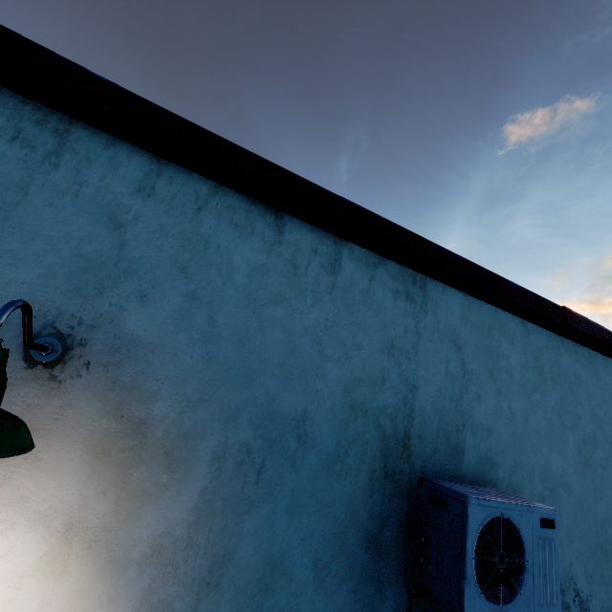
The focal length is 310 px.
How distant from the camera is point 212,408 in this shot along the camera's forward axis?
1637 millimetres

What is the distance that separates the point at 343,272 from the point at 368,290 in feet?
0.76

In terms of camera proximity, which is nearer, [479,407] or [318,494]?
[318,494]

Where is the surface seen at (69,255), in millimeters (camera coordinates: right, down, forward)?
(-1177, -250, 1521)

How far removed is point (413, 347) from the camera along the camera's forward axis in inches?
89.5

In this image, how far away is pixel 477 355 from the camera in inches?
99.5

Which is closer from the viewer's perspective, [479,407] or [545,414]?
[479,407]

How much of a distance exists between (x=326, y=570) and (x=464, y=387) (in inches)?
61.4

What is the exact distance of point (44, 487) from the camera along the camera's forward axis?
1308 millimetres

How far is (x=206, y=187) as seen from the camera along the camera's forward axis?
188 cm

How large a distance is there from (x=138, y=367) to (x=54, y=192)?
98 centimetres

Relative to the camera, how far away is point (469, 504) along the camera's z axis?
5.45 ft

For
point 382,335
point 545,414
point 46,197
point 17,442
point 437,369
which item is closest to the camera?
point 17,442

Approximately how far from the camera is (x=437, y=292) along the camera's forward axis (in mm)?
2494

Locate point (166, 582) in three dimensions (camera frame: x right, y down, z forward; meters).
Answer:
(-0.64, 1.27, 1.41)

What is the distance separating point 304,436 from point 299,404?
0.18 metres

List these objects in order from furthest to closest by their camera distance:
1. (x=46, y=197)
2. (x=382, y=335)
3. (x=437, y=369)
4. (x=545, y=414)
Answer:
1. (x=545, y=414)
2. (x=437, y=369)
3. (x=382, y=335)
4. (x=46, y=197)

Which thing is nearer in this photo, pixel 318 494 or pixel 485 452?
pixel 318 494

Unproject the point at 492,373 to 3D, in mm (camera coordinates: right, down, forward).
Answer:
(1561, 563, 2555)

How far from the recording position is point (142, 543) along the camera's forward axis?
1.40 meters

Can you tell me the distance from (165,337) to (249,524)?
107cm

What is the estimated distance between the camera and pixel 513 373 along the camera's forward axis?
8.71ft

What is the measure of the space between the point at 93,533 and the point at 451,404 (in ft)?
7.43
